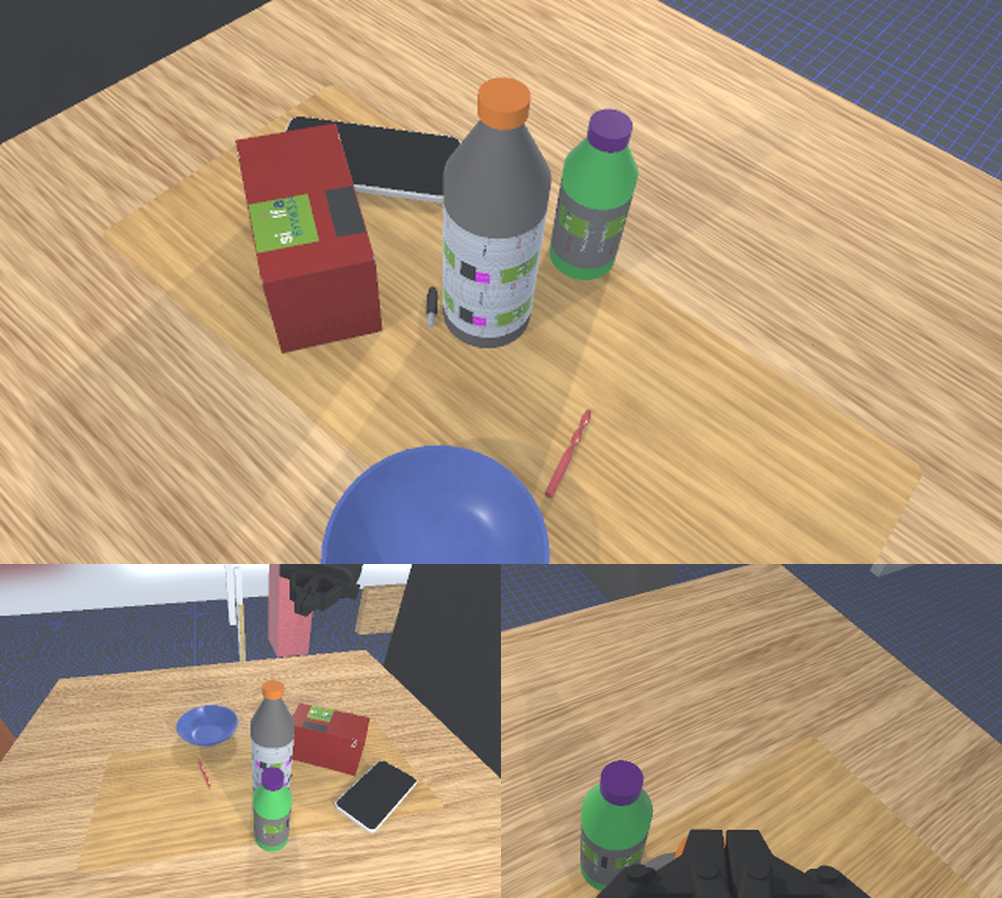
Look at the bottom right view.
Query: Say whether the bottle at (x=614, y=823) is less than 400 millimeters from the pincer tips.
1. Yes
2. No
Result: 1
